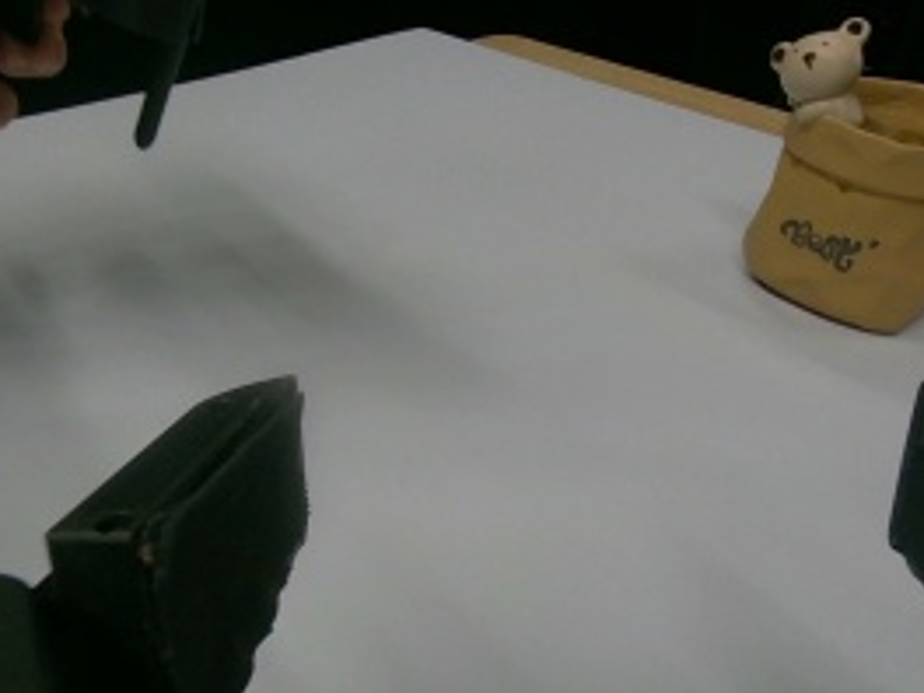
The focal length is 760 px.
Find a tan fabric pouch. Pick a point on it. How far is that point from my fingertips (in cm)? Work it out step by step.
Where the fingertips would meet: pixel (583, 432), depth ~ 11.2 cm
Tan fabric pouch: pixel (873, 204), depth ~ 27.2 cm
Forward = object depth - fingertip depth = 27.2 - 11.2 = 16.0 cm
Right of the fingertips ~ 11.7 cm
Down from the fingertips ~ -7.2 cm
Distance = sqrt(forward**2 + right**2 + down**2) = sqrt(16.0**2 + 11.7**2 + (-7.2)**2) = 21.1 cm
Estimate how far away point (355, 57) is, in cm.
60.3
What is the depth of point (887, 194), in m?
0.268
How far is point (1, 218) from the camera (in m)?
0.390
